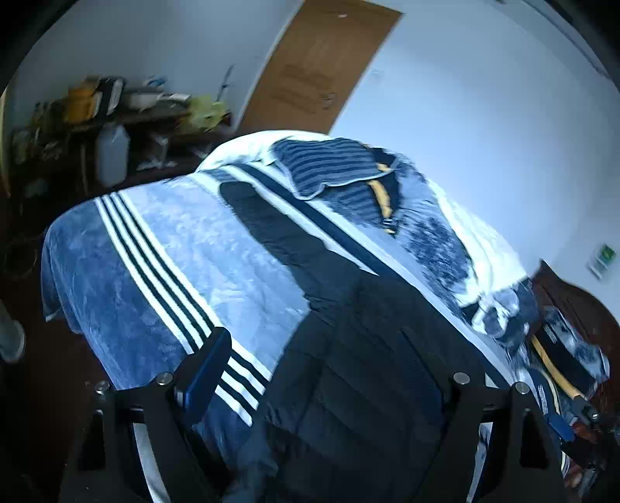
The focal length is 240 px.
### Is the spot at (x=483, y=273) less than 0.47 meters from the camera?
no

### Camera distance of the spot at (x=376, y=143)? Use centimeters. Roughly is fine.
The spot at (x=376, y=143) has a depth from the camera of 178 centimeters.

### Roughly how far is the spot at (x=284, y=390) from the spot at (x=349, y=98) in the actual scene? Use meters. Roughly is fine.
The spot at (x=284, y=390) and the spot at (x=349, y=98) sit about 2.17 meters from each other.

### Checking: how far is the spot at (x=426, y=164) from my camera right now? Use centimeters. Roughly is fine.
In camera coordinates, the spot at (x=426, y=164) has a depth of 168 centimeters.

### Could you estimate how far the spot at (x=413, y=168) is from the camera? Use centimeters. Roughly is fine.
Seen from the camera, the spot at (x=413, y=168) lies at a depth of 102 centimeters.

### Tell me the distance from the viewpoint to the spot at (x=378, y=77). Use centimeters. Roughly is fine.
Looking through the camera, the spot at (x=378, y=77) is about 148 centimeters away.

